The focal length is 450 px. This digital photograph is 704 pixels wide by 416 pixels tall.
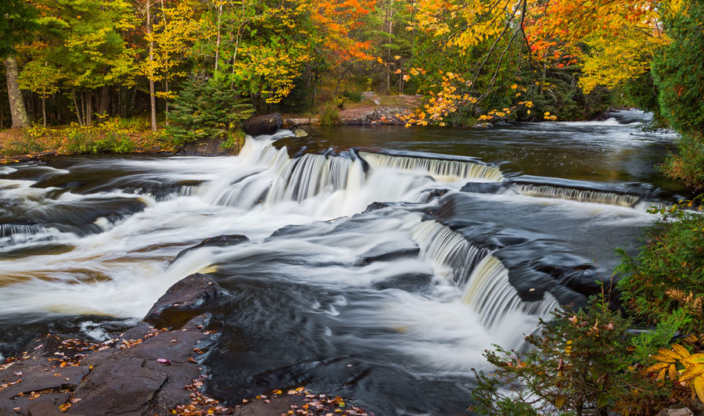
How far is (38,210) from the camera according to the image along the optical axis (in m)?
10.2

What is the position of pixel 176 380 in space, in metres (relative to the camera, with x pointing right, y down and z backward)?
(-1.63, 1.60, -4.19)

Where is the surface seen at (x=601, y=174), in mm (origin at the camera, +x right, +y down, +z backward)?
(5748, -765, -10414)

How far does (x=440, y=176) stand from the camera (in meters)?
11.8

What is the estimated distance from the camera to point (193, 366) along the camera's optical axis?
14.9ft

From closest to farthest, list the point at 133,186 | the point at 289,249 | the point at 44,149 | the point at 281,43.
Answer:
the point at 289,249 < the point at 133,186 < the point at 44,149 < the point at 281,43

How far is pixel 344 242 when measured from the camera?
8.70 m

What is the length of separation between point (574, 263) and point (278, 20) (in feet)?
59.4

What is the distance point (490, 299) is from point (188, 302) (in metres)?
3.96

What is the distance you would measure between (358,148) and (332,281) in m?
7.55

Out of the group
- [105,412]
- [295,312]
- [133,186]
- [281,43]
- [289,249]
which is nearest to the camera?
[105,412]

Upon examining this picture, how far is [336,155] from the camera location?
13391 mm

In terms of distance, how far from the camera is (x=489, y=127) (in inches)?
851

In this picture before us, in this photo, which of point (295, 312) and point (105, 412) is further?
point (295, 312)

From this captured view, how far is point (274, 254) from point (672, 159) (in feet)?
29.7

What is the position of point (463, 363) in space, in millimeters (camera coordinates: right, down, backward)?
(1262, 1757, -5125)

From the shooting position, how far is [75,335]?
5.63m

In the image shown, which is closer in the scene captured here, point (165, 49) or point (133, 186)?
point (133, 186)

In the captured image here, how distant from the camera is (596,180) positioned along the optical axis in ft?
32.4

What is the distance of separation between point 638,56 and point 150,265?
13524 millimetres

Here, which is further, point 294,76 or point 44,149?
point 294,76

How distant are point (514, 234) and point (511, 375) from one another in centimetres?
285

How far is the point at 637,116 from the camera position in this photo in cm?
2550
